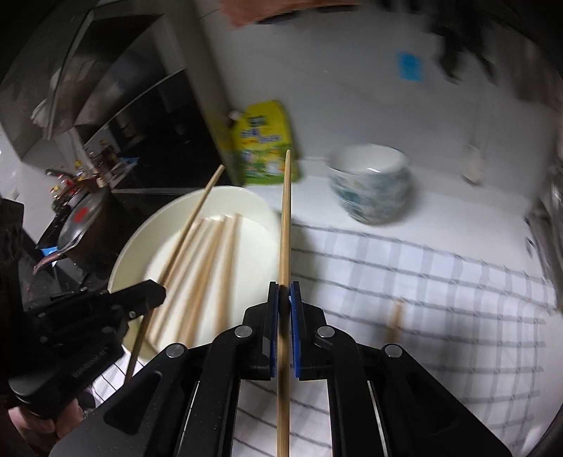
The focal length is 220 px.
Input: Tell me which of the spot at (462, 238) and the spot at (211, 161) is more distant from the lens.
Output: spot at (211, 161)
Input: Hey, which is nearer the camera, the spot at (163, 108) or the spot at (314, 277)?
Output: spot at (314, 277)
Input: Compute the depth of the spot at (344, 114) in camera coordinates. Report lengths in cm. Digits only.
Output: 32
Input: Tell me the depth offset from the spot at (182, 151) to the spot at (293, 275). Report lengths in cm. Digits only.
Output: -13
